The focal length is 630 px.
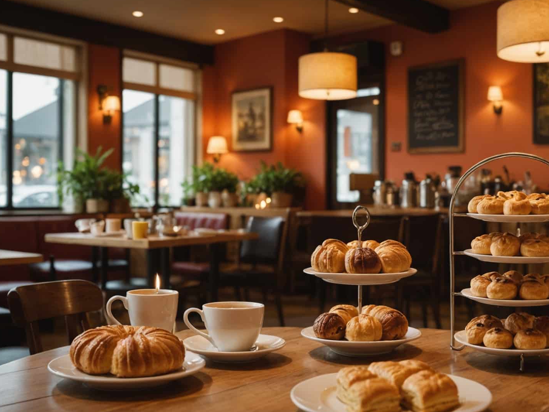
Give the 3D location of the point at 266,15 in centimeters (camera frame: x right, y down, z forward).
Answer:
(-9, -229, 758)

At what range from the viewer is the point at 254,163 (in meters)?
8.65

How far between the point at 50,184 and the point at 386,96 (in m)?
4.22

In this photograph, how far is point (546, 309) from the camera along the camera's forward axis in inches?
150

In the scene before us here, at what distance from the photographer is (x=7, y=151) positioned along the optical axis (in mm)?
7289

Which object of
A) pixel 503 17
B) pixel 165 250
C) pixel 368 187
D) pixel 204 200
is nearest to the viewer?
pixel 503 17

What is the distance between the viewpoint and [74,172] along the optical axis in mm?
7020

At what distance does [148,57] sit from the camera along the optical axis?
8.49m

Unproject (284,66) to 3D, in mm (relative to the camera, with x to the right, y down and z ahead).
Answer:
(129, -1798, 8150)

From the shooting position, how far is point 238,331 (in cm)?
122

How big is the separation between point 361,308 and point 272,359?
0.22m

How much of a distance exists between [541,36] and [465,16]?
13.5ft

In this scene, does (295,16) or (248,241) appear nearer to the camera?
(248,241)

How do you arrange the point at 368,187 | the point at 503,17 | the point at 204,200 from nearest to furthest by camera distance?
the point at 503,17
the point at 368,187
the point at 204,200

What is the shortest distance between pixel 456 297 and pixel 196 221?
2.88 metres

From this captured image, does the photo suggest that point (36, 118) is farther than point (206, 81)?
No

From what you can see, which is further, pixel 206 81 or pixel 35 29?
pixel 206 81

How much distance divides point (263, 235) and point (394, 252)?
369cm

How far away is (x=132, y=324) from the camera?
1.31 meters

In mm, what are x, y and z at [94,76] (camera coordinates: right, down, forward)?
(-2211, -1589, 7837)

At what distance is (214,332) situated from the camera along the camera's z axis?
1237 millimetres

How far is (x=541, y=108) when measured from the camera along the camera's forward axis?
6372 millimetres

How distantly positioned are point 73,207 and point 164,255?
3.49 metres
